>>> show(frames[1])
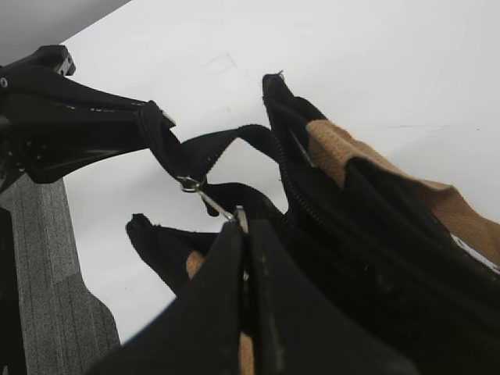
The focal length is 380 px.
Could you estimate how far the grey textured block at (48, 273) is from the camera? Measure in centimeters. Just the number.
133.8
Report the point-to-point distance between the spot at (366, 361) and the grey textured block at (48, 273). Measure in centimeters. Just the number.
150.5
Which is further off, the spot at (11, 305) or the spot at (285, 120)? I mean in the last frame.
spot at (11, 305)
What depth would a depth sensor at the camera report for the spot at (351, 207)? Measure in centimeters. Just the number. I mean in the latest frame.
15.6
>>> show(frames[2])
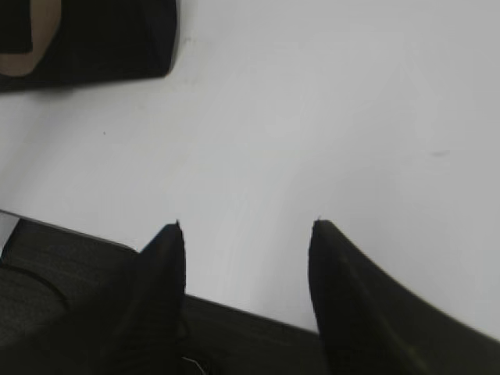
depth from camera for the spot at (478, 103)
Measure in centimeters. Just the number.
37.3
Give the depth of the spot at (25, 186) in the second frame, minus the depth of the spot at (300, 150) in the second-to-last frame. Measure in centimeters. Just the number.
17.0
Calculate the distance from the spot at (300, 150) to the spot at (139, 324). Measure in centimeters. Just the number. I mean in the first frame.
25.3
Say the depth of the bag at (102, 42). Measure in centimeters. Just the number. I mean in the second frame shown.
36.2
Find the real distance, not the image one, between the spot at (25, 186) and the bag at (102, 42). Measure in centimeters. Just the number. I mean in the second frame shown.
15.2
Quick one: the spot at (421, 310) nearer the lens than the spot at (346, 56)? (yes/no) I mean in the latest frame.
Yes
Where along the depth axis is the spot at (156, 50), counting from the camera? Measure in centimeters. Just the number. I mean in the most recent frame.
37.8
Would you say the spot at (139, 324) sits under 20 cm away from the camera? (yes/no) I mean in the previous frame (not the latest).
No
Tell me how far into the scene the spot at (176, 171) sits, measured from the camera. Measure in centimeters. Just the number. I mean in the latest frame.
35.6
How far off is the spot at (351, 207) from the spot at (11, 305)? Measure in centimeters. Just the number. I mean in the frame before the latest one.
39.0
